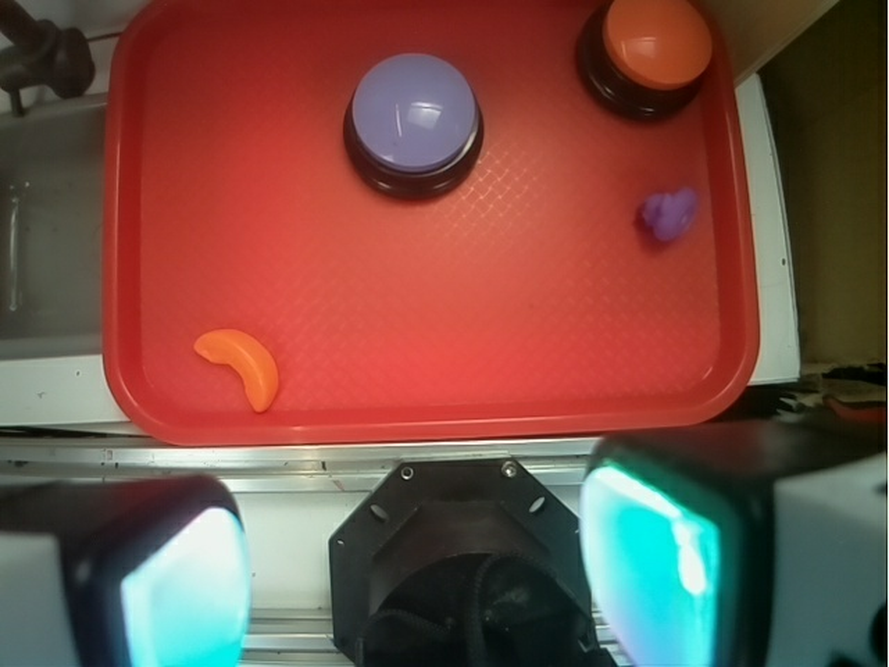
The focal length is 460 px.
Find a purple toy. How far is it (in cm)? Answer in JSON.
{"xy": [668, 214], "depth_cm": 29.3}
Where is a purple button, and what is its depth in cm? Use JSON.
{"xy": [411, 111], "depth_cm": 27.4}
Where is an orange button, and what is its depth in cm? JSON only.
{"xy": [654, 39], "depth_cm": 27.7}
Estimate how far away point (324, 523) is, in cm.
29.5
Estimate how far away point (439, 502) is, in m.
0.275
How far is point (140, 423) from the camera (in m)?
0.288
